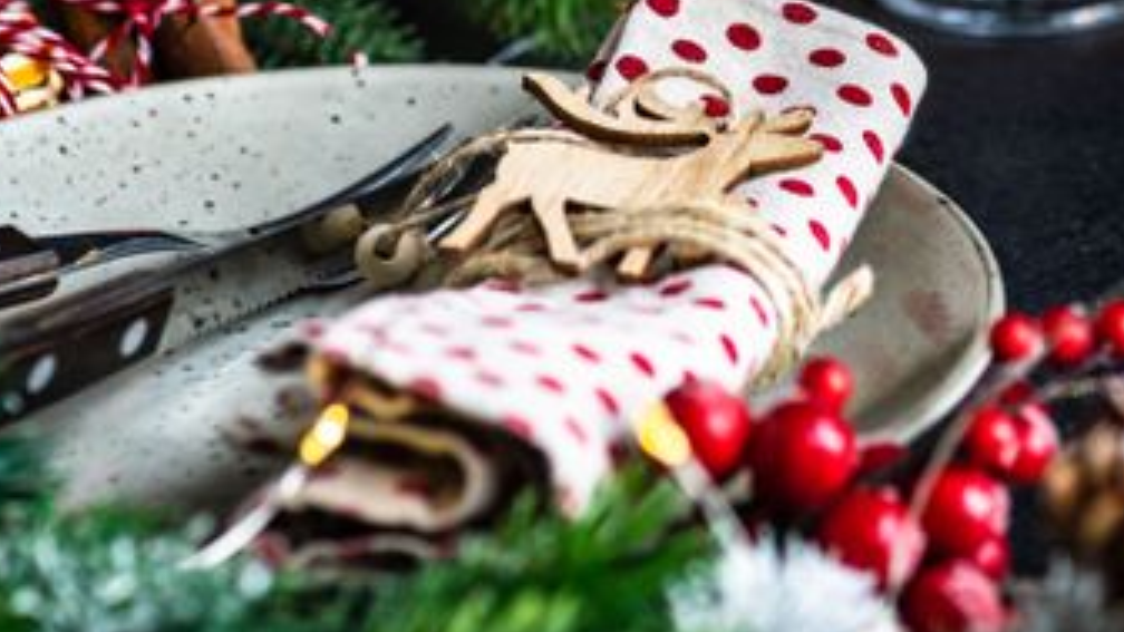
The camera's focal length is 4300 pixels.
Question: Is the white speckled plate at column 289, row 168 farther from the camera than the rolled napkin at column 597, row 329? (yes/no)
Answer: yes

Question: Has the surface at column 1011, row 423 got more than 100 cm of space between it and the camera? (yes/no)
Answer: no

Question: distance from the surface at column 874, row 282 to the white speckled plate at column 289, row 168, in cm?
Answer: approximately 11.1 cm

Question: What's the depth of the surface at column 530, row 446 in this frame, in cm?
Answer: approximately 60.4 cm

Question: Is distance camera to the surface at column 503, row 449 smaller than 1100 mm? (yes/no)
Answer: yes

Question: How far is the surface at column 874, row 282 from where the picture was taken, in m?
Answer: approximately 0.682 m

